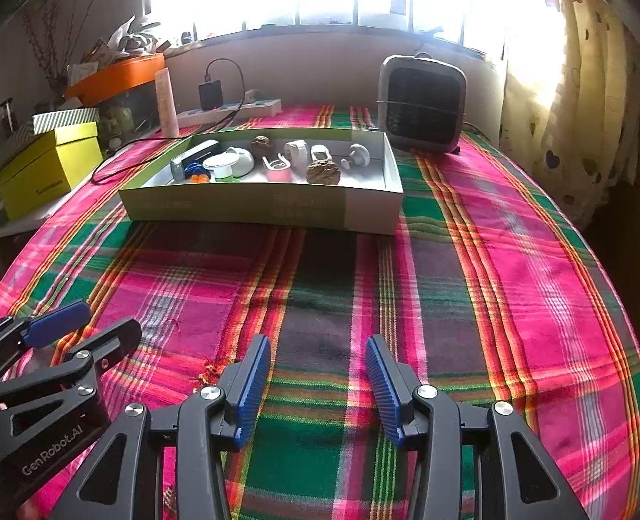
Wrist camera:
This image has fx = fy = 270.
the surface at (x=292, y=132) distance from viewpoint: 279 millimeters.
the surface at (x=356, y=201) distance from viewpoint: 171 millimeters.
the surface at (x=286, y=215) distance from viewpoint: 186 millimeters.
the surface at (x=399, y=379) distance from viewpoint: 81 millimeters.
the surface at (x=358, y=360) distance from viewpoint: 120 millimeters.
